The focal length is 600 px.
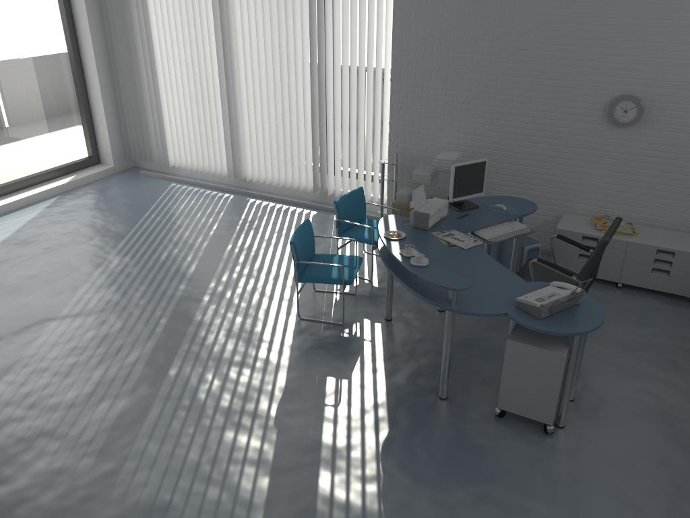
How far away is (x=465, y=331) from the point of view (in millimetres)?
4841

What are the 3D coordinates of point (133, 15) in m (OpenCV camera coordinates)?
(-2.67, -3.07, 7.54)

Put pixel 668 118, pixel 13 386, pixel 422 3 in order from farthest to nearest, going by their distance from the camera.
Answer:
pixel 422 3 → pixel 668 118 → pixel 13 386

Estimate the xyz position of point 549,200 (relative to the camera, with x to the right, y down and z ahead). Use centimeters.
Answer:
(203, -58, 593)

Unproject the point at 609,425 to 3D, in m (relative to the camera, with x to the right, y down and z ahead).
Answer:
(1.71, 1.07, 3.85)

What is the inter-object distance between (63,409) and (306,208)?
3.94 metres

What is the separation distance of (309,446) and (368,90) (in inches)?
160

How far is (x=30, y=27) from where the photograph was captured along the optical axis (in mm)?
7319

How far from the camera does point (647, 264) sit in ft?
17.3

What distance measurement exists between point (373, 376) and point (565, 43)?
11.2 ft

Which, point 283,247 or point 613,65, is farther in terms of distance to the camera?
point 283,247

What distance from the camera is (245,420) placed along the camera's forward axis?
3899mm

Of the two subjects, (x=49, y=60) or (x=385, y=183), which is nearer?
(x=385, y=183)

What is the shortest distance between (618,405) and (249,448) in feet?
8.08

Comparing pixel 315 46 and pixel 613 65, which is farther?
pixel 315 46

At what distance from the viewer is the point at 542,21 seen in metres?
5.33

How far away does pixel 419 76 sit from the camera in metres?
6.05

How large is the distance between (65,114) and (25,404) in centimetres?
516

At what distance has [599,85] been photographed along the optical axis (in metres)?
5.32

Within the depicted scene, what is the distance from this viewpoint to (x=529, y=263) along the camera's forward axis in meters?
4.50

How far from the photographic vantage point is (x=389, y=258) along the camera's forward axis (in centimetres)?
432

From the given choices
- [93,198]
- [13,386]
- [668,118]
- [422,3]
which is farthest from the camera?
[93,198]

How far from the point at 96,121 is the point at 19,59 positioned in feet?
4.08
